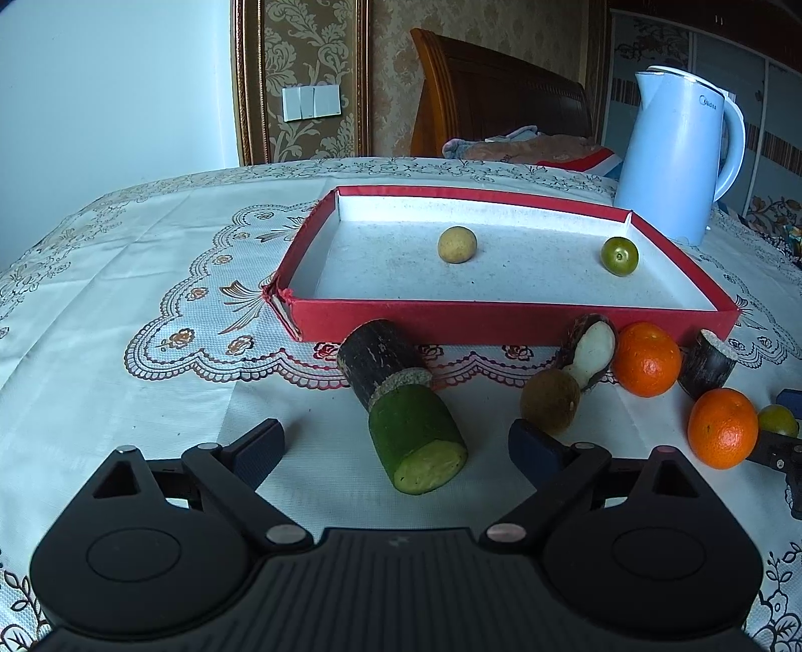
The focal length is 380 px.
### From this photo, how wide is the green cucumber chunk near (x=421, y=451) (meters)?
0.031 m.

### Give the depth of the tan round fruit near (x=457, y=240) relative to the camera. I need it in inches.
10.6 in.

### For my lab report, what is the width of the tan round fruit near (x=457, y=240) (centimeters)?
3.0 cm.

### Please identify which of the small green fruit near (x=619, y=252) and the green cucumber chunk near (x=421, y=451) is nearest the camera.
The green cucumber chunk.

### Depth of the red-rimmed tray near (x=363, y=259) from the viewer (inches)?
11.3 in.

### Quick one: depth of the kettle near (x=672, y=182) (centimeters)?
35.5 cm.

